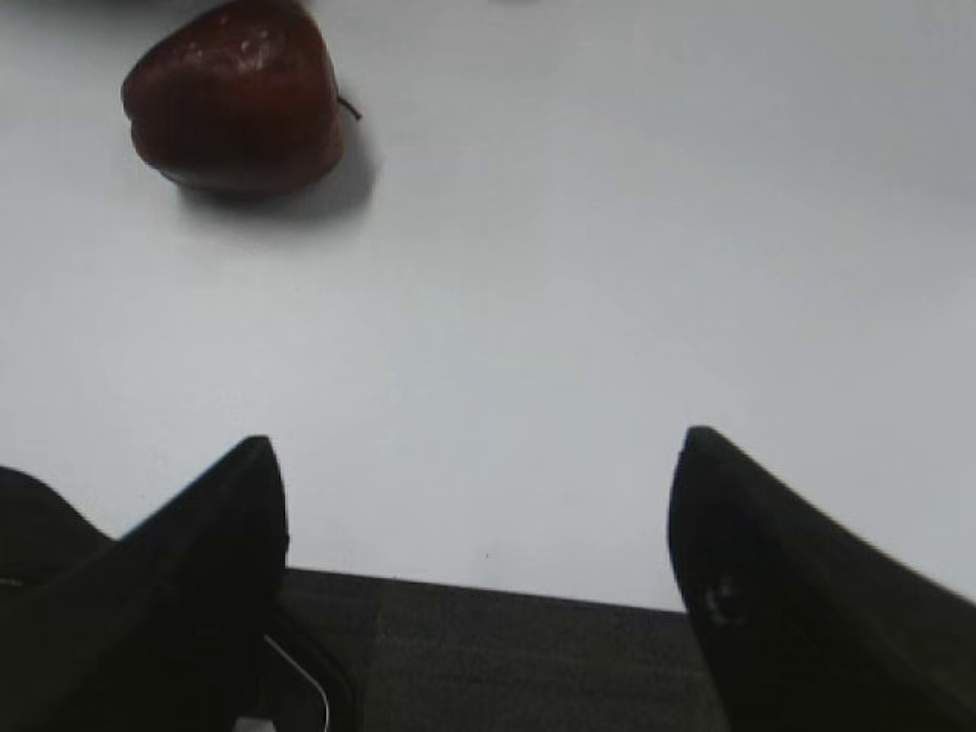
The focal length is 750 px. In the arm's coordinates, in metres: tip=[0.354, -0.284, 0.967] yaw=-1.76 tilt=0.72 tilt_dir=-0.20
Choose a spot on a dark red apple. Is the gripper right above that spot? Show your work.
Dark red apple: at (238, 99)
Where the gripper would land: (468, 536)
Offset right in the image: about -0.082 m
Offset up in the image: about 0.147 m
Image right, in the arm's axes = (cos(yaw), sin(yaw)) = (cos(-1.76), sin(-1.76)) = (-0.188, -0.982)
Image up, in the arm's axes = (-sin(yaw), cos(yaw)) = (0.982, -0.188)
Move = offset right * image right + offset up * image up = -0.082 * (-0.188, -0.982) + 0.147 * (0.982, -0.188) = (0.160, 0.053) m
Target = tip + move = (0.354, -0.284) + (0.160, 0.053) = (0.514, -0.231) m
Length of the move = sqrt(0.160^2 + 0.053^2) = 0.169 m
Lined up (within 0.02 m)? 0.169 >= 0.02, so no
